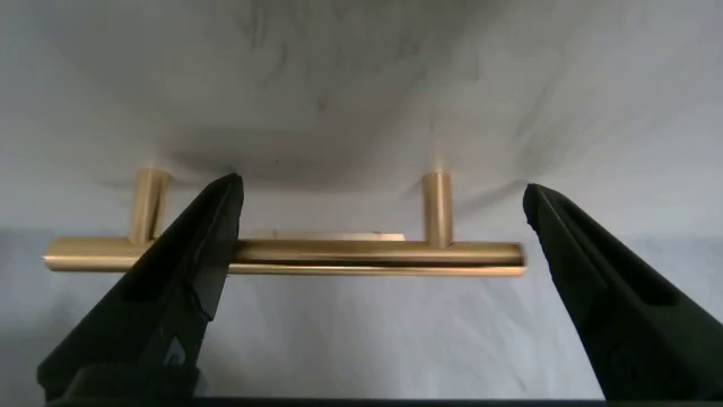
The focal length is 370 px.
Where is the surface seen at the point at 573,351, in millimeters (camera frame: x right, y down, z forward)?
(286, 199, 499)

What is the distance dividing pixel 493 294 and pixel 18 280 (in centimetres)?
64.2

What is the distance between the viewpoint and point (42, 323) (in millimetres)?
486

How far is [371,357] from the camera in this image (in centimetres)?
48.6

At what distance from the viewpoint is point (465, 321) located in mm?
501

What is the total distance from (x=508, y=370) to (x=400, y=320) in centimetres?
15.6

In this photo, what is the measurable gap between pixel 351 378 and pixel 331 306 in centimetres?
9.3

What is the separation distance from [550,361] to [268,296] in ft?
1.270

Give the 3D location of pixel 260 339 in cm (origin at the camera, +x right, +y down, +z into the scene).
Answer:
(-13.2, 17.9, 48.7)

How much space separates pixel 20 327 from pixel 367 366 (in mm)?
456

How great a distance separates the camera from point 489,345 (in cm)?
49.5

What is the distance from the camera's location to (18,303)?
0.490 meters

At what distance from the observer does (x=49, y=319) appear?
19.19 inches

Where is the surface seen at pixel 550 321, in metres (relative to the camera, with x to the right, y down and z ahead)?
(0.258, 0.162, 0.505)

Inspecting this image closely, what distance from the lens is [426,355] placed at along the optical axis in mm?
489

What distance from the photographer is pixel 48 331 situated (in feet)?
1.587

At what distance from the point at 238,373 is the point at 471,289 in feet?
1.074

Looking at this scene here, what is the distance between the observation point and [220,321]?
48.8 cm
